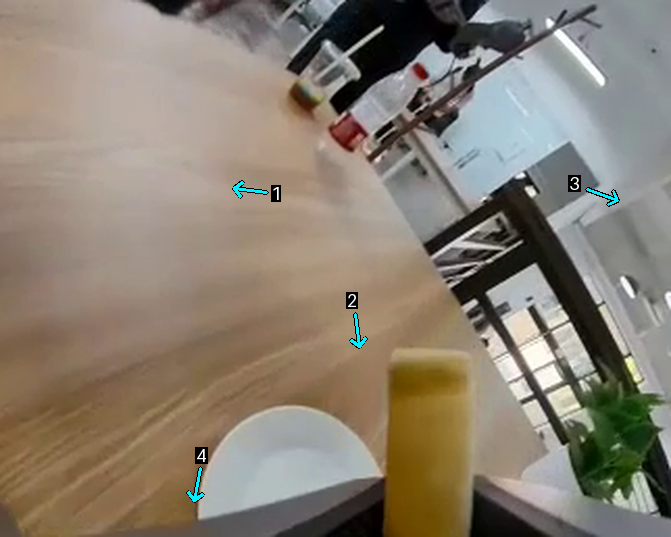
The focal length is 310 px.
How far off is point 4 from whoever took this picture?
15.5 cm

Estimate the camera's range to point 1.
36.1 cm

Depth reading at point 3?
291.3 cm

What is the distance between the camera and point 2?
34.3 cm

